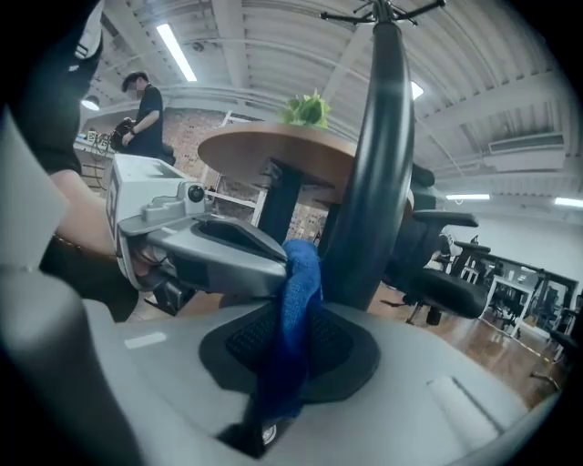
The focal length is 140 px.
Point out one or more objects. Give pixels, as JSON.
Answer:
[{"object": "person", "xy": [142, 103]}, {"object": "pole", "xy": [375, 174]}, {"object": "cloth", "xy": [298, 301]}]

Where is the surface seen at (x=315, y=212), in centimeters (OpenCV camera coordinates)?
(44.8, -38.5, 286.2)

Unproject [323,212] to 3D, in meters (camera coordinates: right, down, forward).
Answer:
(0.631, -0.391, 2.895)

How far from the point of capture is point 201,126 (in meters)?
2.16

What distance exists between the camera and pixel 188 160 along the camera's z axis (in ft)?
7.36

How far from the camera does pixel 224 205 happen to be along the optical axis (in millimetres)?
2534

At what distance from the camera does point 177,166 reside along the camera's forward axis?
87.06 inches

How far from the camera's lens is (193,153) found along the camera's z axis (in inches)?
88.20

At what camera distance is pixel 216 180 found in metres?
2.44

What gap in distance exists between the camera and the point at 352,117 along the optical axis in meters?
2.18

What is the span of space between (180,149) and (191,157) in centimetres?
35.4

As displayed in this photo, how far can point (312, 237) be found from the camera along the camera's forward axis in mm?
2958
